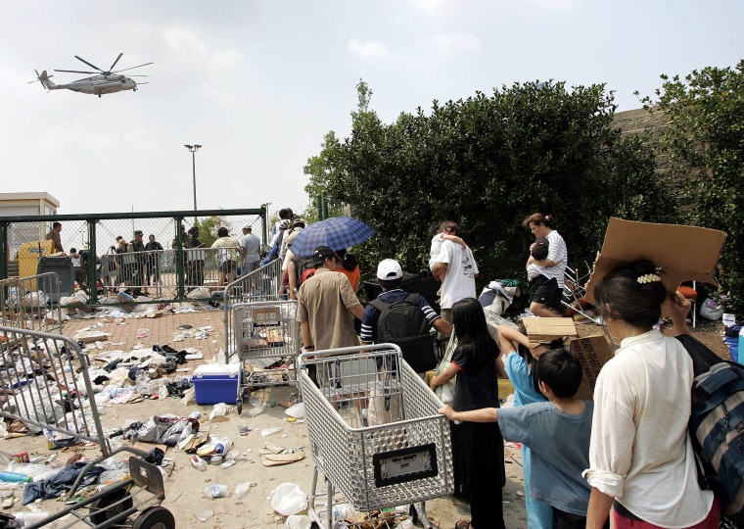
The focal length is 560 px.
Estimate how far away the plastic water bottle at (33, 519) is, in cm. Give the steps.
Edges: (20, 525), (48, 512)
Physical size ≈ 22.5 cm
Apparent size = √((48 − 20)² + (525 − 512)²) = 31 px
Depth = focal length × physical size / apparent size = 560 × 22.5 / 31 = 406.5 cm
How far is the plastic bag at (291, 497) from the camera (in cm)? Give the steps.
Edges: (270, 499), (307, 499)
Physical size ≈ 27.7 cm
Apparent size = 307 − 270 = 37 px
Depth = focal length × physical size / apparent size = 560 × 27.7 / 37 = 419.2 cm
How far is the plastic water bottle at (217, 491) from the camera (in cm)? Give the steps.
Edges: (202, 492), (228, 489)
Physical size ≈ 20.7 cm
Apparent size = √((228 − 202)² + (492 − 489)²) = 26 px
Depth = focal length × physical size / apparent size = 560 × 20.7 / 26 = 445.8 cm
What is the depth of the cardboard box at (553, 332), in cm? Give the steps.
Edges: (526, 333), (574, 322)
Physical size ≈ 32.2 cm
Apparent size = √((574 − 526)² + (333 − 322)²) = 49 px
Depth = focal length × physical size / apparent size = 560 × 32.2 / 49 = 368.0 cm
